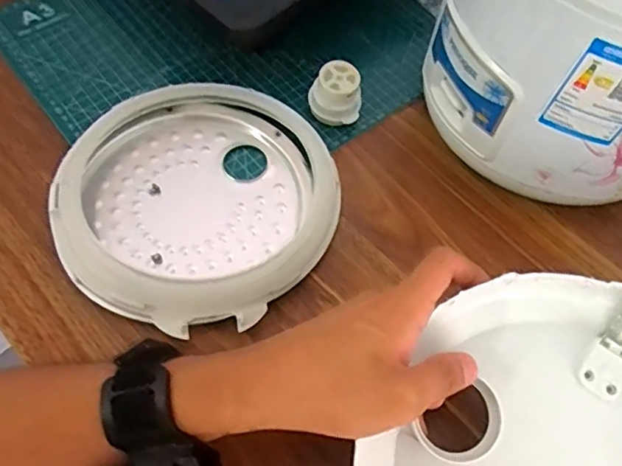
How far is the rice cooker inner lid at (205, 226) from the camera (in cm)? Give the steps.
Endpoints: (47, 206), (340, 206)
Physical span ≈ 20.8 cm
Apparent span = 340 - 47 = 293 px
Focal length ≈ 560 px
Distance from the camera = focal length * physical span / apparent span = 560 * 20.8 / 293 = 39.8 cm
